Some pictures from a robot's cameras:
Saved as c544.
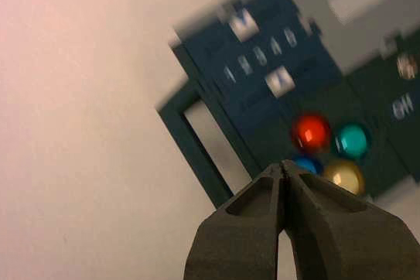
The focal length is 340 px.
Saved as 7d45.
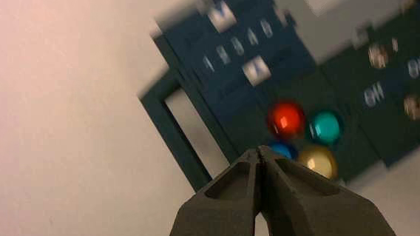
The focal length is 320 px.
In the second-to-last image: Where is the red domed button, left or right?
right
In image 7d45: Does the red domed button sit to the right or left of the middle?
right
